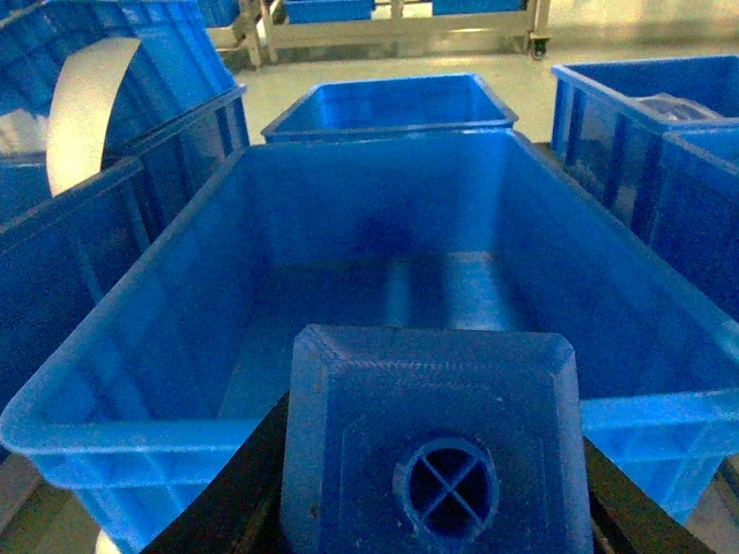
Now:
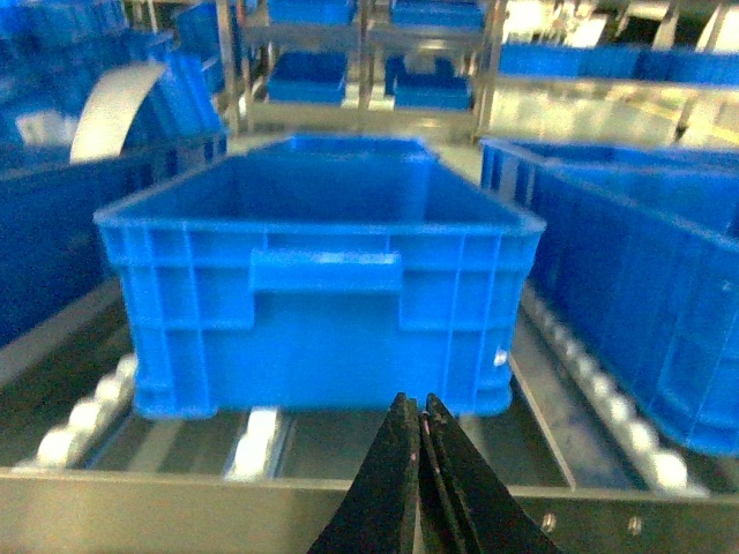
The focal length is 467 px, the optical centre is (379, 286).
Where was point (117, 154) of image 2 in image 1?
[96, 173]
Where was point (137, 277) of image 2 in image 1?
[93, 496]
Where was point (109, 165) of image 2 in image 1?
[87, 194]
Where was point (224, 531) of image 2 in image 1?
out of view
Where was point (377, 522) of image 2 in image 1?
on the gripper
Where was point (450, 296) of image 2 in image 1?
hidden
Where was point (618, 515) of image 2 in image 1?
out of view
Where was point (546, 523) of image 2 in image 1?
out of view
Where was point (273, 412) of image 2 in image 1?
out of view
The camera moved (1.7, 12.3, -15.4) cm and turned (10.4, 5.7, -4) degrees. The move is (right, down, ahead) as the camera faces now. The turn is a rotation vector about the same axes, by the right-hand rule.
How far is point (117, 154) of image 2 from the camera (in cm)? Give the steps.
Match in image 1: (96, 173)
Lens distortion: small
With the camera's turn undone = (96, 173) rotated by (-10.4, -5.7, 4) degrees = (45, 234)
Disparity in y = 234 - 154 = 80 px
Pixels from centre = 234 - 286 = -52 px
Depth = (focal length * move down - pixels from centre * move ahead) / disparity = (467 * 12.3 - (-52) * (-15.4)) / 80 = (5744.1 - 800.8) / 80 = 4943.3 / 80 = 61.8 cm
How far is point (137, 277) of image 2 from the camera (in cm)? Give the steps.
Match in image 1: (93, 496)
Lens distortion: small
With the camera's turn undone = (93, 496) rotated by (-10.4, -5.7, 4) degrees = (-33, 603)
Disparity in y = 603 - 277 = 326 px
Pixels from centre = 603 - 286 = 317 px
Depth = (focal length * move down - pixels from centre * move ahead) / disparity = (467 * 12.3 - 317 * (-15.4)) / 326 = (5744.1 - (-4881.8)) / 326 = 10625.9 / 326 = 32.6 cm
